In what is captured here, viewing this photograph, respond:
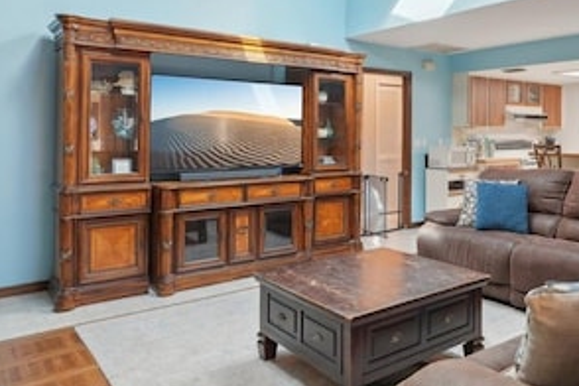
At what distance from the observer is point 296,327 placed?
111 inches

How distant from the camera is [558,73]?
6.79m

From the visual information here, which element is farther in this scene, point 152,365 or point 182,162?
point 182,162

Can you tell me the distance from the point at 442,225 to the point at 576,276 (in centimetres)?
134

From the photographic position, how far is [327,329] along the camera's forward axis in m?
2.57

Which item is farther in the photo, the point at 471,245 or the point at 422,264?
the point at 471,245

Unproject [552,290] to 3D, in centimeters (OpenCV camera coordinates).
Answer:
(72, 27, 134)

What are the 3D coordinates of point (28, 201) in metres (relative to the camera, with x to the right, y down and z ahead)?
(-1.93, 0.03, 4.77)

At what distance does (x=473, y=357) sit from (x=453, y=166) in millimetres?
5458

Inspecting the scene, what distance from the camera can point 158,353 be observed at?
3.39 metres

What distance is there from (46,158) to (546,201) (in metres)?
4.05

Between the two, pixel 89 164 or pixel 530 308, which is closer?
pixel 530 308

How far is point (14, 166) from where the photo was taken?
4707 mm

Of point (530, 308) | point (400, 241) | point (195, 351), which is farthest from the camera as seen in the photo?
point (400, 241)

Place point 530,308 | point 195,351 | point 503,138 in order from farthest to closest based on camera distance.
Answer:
1. point 503,138
2. point 195,351
3. point 530,308

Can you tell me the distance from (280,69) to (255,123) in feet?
2.47

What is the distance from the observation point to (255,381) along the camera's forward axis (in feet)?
9.55

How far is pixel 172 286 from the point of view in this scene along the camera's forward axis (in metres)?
4.52

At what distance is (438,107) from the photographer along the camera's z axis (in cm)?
692

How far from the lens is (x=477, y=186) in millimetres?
4200

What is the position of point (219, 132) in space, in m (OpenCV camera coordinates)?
(-0.57, -0.56, 5.02)

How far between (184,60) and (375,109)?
7.97 ft

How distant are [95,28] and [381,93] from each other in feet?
11.1
